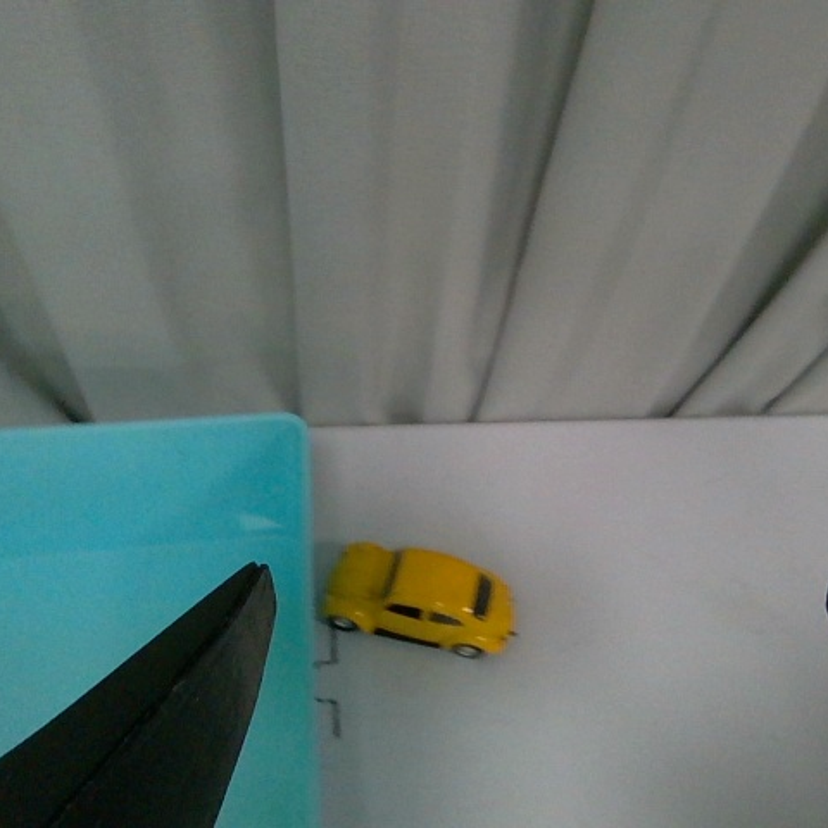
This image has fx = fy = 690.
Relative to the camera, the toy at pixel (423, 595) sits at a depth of 36 cm.
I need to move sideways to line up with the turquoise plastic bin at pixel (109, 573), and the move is 22 cm to the left.
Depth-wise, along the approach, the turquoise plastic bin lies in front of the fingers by 21 cm.
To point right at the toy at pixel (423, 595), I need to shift 4 cm to the left and 19 cm down.
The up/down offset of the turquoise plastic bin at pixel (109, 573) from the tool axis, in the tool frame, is 20 cm down.
